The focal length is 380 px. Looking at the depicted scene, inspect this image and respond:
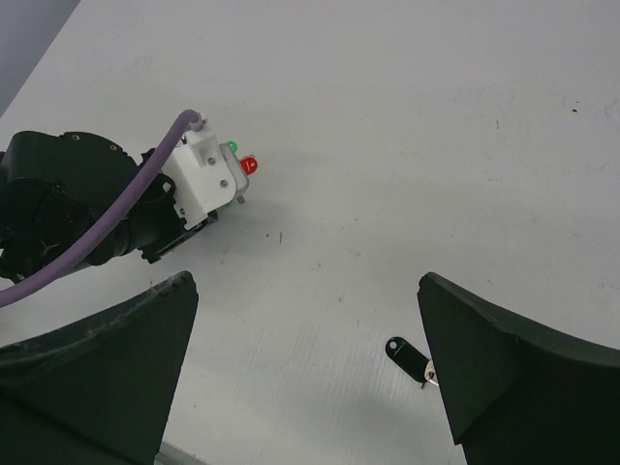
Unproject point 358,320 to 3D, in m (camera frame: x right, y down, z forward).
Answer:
(0.046, 0.082, 0.362)

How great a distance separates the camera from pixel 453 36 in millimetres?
459

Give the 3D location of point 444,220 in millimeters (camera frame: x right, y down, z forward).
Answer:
(133, -15, 376)

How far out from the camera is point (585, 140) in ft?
1.204

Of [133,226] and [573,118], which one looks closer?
[133,226]

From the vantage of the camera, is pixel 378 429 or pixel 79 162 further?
pixel 378 429

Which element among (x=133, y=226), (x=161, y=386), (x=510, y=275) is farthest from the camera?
(x=510, y=275)

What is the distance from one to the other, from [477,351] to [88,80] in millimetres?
744

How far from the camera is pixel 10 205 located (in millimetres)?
218

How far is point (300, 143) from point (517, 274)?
0.277 meters

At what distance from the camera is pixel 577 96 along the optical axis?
38.6 centimetres

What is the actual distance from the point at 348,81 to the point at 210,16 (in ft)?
0.973

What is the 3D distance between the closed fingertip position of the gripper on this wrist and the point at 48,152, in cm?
18.3

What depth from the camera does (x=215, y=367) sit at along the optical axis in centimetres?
38.3

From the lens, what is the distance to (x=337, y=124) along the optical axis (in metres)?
0.456

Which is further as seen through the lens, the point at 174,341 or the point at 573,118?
the point at 573,118

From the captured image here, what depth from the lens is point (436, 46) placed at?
1.510 ft

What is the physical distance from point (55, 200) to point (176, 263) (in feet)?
0.749

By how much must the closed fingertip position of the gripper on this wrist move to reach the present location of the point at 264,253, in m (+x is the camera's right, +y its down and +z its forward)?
(-0.050, 0.002, 0.268)

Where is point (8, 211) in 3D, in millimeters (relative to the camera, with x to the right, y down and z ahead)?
(-179, -14, 220)

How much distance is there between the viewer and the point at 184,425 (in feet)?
1.213

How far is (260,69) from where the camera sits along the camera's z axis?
53.0cm

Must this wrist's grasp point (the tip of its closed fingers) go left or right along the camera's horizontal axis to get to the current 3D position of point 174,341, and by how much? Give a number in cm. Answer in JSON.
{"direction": "left", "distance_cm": 4.4}

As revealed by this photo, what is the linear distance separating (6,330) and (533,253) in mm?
616

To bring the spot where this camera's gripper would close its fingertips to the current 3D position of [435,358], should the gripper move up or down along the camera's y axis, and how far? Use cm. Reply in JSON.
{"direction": "down", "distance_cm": 2.5}

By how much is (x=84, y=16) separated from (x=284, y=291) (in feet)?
2.333

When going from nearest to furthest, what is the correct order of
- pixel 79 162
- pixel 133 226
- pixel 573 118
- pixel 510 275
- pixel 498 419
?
pixel 498 419 < pixel 79 162 < pixel 133 226 < pixel 510 275 < pixel 573 118
